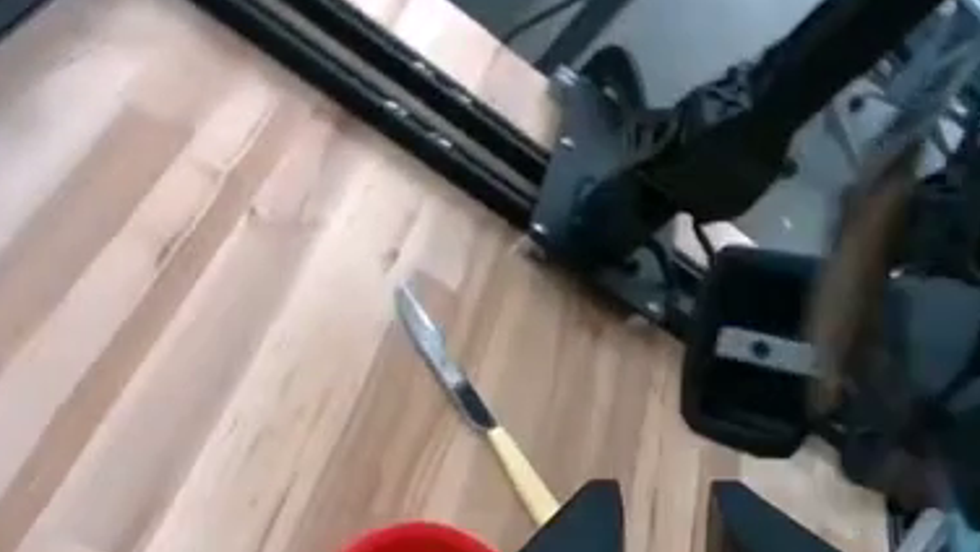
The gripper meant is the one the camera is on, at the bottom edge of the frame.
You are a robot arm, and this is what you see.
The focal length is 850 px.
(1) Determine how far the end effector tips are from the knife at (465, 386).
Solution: Around 42.3 centimeters to the knife at (465, 386).
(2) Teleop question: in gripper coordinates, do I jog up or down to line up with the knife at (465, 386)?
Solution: It's down.
